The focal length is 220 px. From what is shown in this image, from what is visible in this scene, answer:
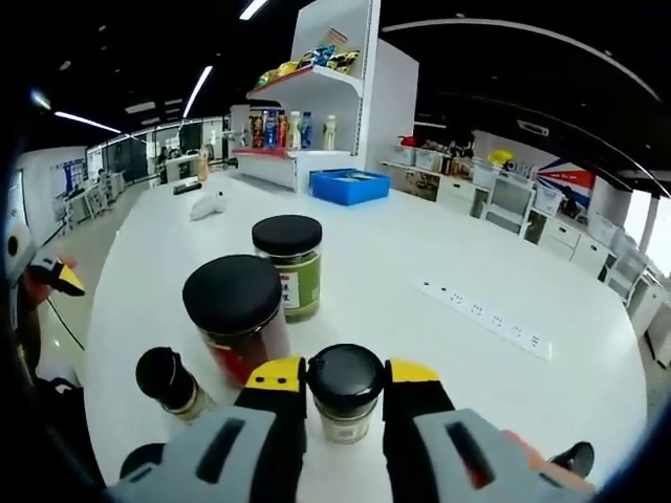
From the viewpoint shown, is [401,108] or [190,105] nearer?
[401,108]

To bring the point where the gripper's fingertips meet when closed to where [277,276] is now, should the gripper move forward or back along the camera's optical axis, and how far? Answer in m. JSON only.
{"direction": "forward", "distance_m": 0.042}

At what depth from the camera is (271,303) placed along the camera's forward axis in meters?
0.147

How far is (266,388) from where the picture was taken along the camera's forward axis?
0.234 ft

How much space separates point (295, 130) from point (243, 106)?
6.022m

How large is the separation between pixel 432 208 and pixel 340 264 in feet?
1.921

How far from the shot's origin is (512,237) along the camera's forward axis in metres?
0.659

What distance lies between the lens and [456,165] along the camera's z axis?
2088 millimetres

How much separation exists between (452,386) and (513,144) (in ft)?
23.886

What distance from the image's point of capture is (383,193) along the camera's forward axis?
0.875 m

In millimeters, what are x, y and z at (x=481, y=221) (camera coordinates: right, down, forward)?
(539, -123, 761)

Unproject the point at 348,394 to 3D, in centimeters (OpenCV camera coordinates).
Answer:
(0.1, 6.1, 8.1)

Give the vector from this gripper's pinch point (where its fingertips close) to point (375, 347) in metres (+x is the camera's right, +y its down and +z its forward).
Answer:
(0.025, 0.063, 0.129)

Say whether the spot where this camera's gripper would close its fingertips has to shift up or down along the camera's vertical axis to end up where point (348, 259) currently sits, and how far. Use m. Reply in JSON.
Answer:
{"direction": "up", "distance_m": 0.042}

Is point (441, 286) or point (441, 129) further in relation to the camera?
point (441, 129)

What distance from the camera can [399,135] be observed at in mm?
2813

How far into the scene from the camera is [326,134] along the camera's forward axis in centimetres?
93.9

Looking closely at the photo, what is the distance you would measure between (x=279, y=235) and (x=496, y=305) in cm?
37.9

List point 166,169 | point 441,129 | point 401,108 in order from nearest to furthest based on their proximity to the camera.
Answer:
1. point 401,108
2. point 166,169
3. point 441,129

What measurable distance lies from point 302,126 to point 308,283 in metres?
1.085

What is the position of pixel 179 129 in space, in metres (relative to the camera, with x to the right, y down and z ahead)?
(-4.983, -3.676, 4.403)

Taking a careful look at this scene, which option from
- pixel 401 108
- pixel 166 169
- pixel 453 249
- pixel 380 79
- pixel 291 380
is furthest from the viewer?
pixel 166 169

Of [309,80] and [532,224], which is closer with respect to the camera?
[309,80]

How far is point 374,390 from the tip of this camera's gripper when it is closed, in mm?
43

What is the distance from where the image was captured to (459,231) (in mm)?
634

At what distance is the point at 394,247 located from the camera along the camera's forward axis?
496 millimetres

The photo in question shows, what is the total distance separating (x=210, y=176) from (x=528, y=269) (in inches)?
67.69
